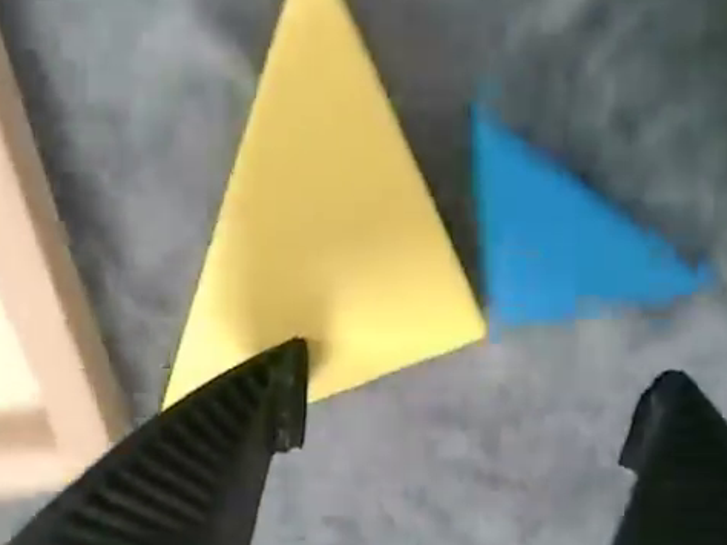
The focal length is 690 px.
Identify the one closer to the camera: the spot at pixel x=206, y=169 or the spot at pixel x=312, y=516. Pretty sure it's the spot at pixel x=206, y=169.
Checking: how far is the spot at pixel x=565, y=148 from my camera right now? It's 107 millimetres away.
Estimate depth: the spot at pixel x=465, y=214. About 113 millimetres from the camera.
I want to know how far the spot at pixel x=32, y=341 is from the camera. I'd say 121 millimetres.
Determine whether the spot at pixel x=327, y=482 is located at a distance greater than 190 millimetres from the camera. Nope.
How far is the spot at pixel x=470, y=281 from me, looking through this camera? Approximately 120 millimetres.
